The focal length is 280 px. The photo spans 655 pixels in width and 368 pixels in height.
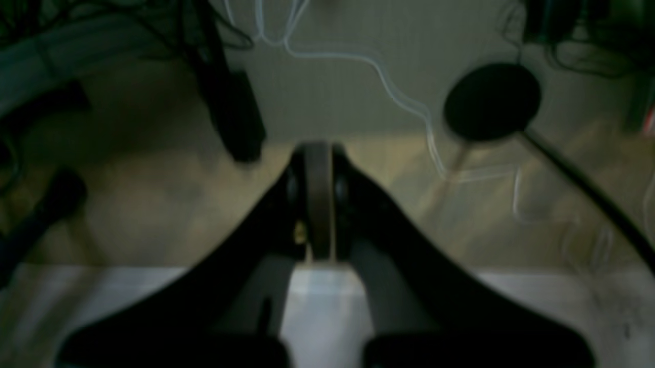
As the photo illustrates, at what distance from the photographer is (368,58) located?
0.264m

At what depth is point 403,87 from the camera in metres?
0.278

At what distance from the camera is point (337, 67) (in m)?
0.270

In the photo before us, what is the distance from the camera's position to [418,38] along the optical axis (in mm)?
254

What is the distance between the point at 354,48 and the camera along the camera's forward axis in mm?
260

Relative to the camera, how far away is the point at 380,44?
257 mm

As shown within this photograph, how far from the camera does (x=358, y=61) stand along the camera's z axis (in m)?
0.266
